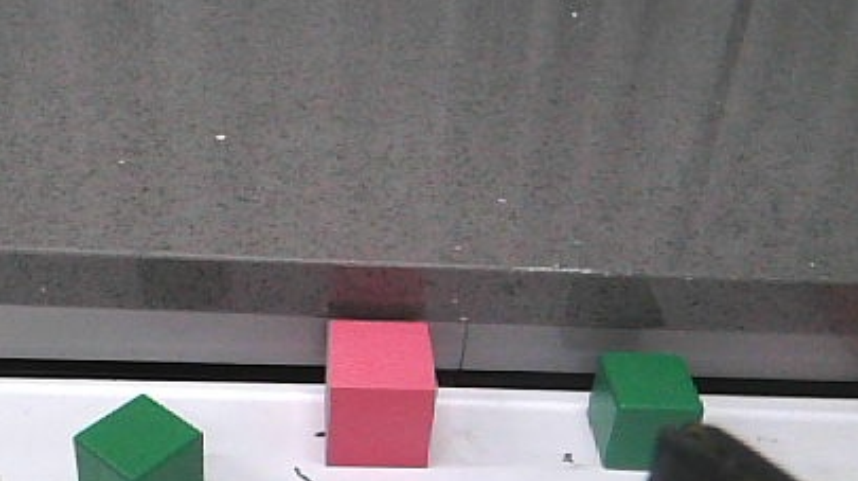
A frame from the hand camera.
Which side of centre would the green cube at pixel (140, 456) appear on in a copy of this photo wrongly mirrored left-to-right once, left or right?
right
Suppose a light puff of air blows the green cube at pixel (140, 456) slightly toward the camera's right. Do the green cube at pixel (140, 456) and the pink block at pixel (382, 363) end up further apart or closer together?
closer together
